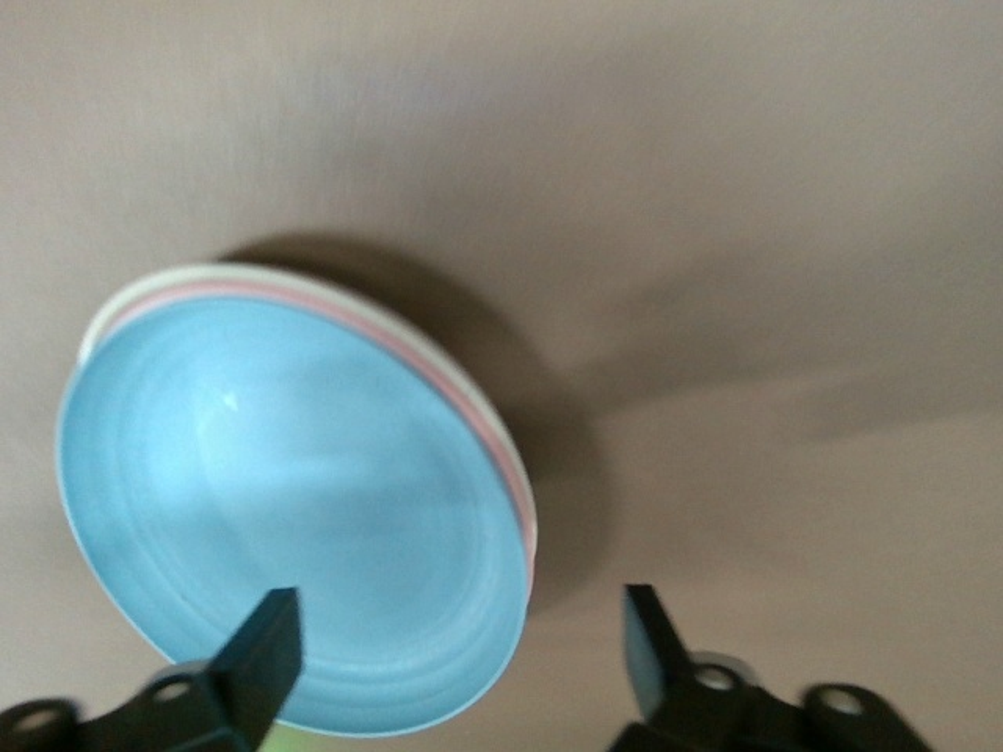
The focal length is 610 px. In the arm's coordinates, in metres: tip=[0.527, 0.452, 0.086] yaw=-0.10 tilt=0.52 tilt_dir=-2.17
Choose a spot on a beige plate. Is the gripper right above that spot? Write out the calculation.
Beige plate: pixel (132, 304)
Going straight down, the gripper lands at: (510, 481)
Error right in the picture ~ -0.137 m
Error up in the picture ~ 0.048 m
Picture right, in the arm's axes = (cos(yaw), sin(yaw)) = (cos(-0.10), sin(-0.10)) = (0.995, -0.100)
Picture up, in the arm's axes = (-sin(yaw), cos(yaw)) = (0.100, 0.995)
Move = error right * picture right + error up * picture up = -0.137 * (0.995, -0.100) + 0.048 * (0.100, 0.995) = (-0.132, 0.061) m
Goal = tip + move = (0.527, 0.452) + (-0.132, 0.061) = (0.395, 0.513) m
Length of the move = sqrt((-0.132)**2 + 0.061**2) = 0.145 m
Lined up (within 0.02 m)? 0.145 >= 0.02, so no
